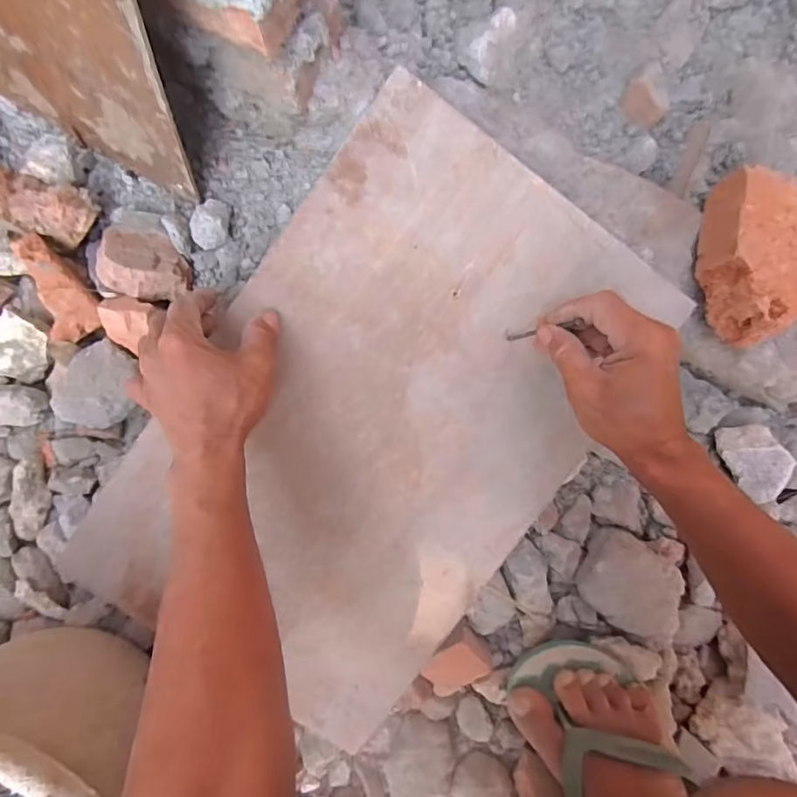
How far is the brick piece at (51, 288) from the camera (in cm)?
45.1
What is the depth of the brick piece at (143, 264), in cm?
45.3
